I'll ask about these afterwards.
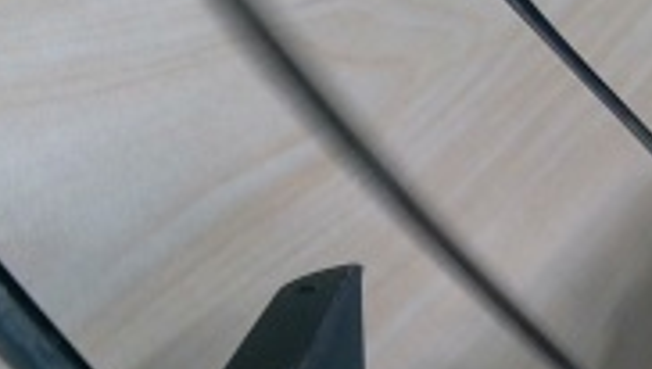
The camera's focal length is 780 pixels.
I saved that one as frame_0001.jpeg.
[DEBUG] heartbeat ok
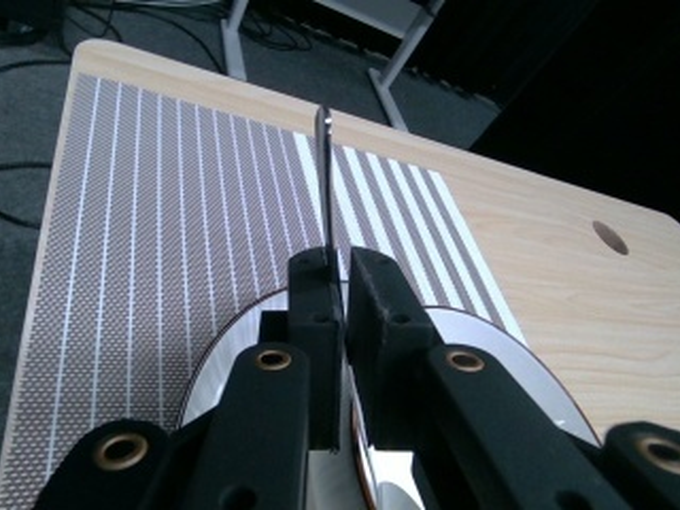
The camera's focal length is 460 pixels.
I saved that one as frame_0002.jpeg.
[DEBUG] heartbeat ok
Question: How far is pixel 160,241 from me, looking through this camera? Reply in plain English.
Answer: 232 millimeters, roughly.

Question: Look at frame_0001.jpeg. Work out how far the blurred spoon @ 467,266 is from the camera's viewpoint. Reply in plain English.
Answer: Looks like 177 millimeters.

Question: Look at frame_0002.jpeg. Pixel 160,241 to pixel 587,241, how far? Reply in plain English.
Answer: approx 445 millimeters

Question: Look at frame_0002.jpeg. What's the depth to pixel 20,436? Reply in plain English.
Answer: 151 millimeters.

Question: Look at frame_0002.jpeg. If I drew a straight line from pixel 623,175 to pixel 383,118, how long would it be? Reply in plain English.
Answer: It comes to 950 millimeters.

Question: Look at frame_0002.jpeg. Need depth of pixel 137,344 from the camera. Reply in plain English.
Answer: It's 193 millimeters away.

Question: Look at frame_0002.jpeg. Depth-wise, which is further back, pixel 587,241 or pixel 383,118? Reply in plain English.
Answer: Pixel 383,118.

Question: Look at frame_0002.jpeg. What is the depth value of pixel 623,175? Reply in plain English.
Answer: Roughly 1511 millimeters from the viewpoint.

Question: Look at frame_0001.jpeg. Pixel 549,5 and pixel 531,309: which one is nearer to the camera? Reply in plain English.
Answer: That's pixel 531,309.

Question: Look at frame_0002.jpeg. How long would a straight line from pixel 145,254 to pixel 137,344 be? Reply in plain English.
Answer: Close to 50 millimeters.

